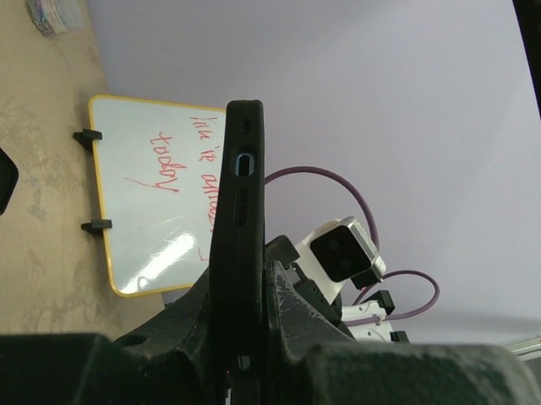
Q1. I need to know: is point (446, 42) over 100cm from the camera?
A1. no

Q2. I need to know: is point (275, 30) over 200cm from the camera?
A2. no

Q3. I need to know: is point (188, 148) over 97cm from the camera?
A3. no

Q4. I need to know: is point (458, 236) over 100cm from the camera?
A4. no

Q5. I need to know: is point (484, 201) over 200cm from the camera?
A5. no

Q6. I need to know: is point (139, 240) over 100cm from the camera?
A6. no

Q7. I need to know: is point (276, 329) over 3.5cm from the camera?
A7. yes

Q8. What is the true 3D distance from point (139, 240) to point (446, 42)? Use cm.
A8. Somewhere around 77cm.

